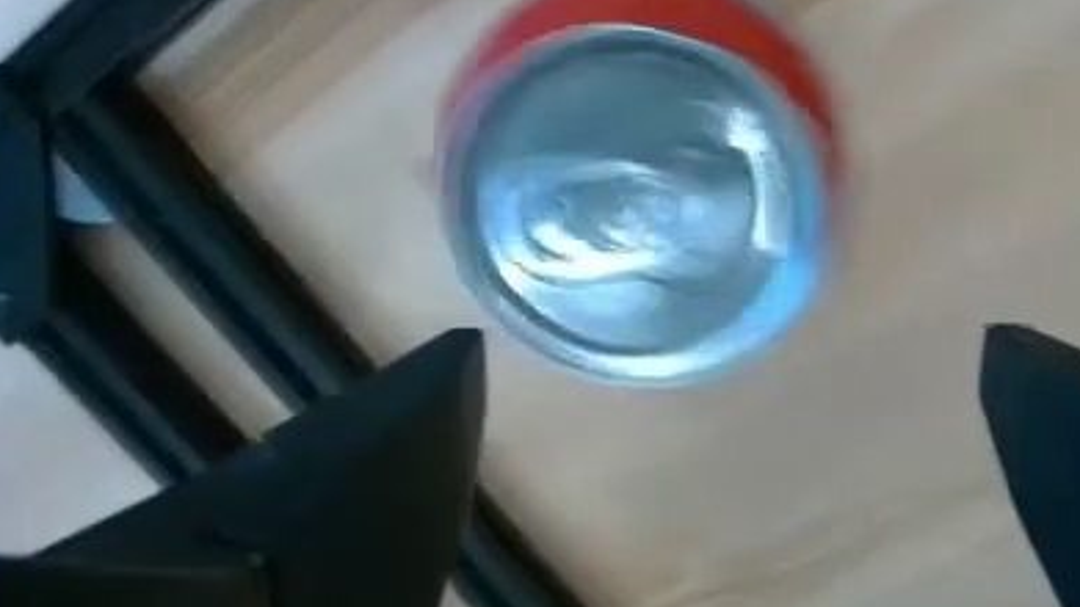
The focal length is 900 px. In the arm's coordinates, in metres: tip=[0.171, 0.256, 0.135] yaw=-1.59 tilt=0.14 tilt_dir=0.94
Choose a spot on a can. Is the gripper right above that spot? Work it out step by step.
Can: pixel (639, 139)
Spot straight below the gripper: (747, 309)
Error right in the picture ≈ -0.015 m
Error up in the picture ≈ 0.026 m
Picture right, in the arm's axes = (cos(yaw), sin(yaw)) = (cos(-1.59), sin(-1.59)) = (-0.019, -1.000)
Picture up, in the arm's axes = (-sin(yaw), cos(yaw)) = (1.000, -0.019)
Move = error right * picture right + error up * picture up = -0.015 * (-0.019, -1.000) + 0.026 * (1.000, -0.019) = (0.026, 0.015) m
New position = tip + move = (0.171, 0.256) + (0.026, 0.015) = (0.197, 0.271) m
Distance to move = sqrt(0.026^2 + 0.015^2) = 0.030 m
Lined up (within 0.02 m)? 0.030 >= 0.02, so no
